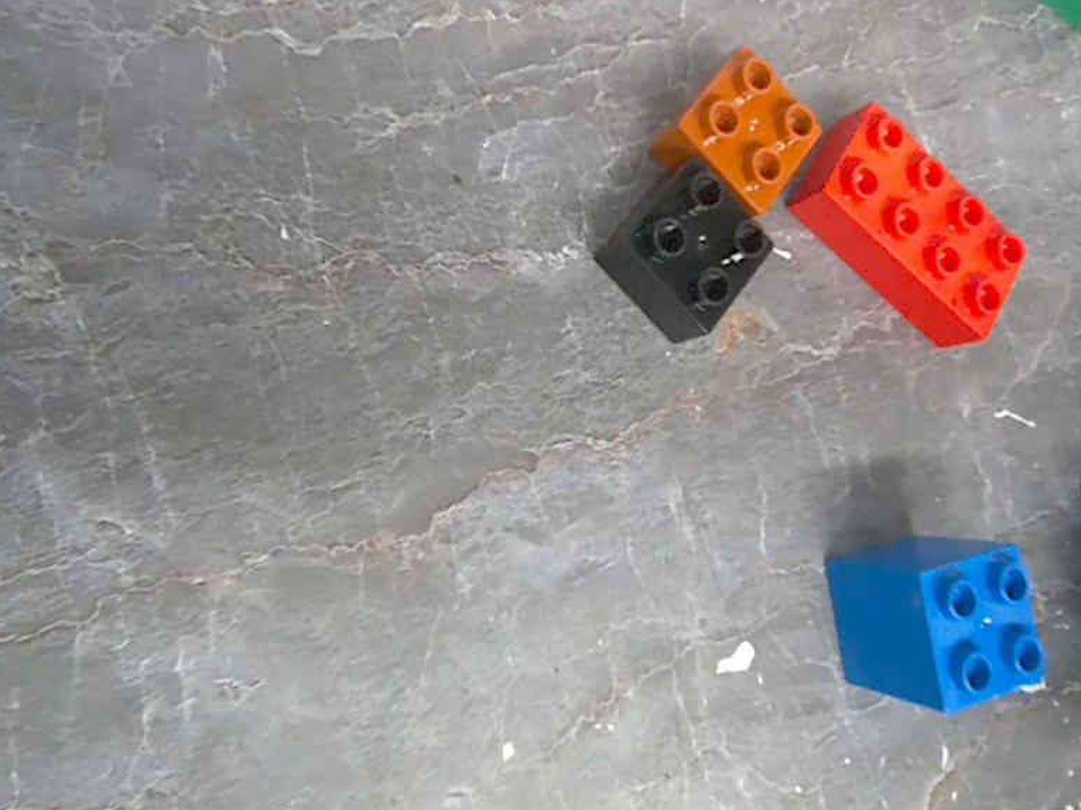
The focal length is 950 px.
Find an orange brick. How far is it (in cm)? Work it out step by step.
Location: (748, 129)
Opposite edges: (698, 98), (788, 182)
Apparent span = √((788 − 698)² + (182 − 98)²) = 123 px
Physical span ≈ 3.1 cm
Depth = focal length × physical span ÷ apparent span = 950 × 3.1 ÷ 123 = 23.9 cm
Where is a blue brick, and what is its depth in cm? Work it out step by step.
Location: (936, 601)
Opposite edges: (840, 641), (1032, 607)
Apparent span = √((1032 − 840)² + (641 − 607)²) = 195 px
Physical span ≈ 4.8 cm
Depth = focal length × physical span ÷ apparent span = 950 × 4.8 ÷ 195 = 23.4 cm
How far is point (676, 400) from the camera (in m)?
0.253
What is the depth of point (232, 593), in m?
0.209
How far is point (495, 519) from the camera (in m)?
0.232
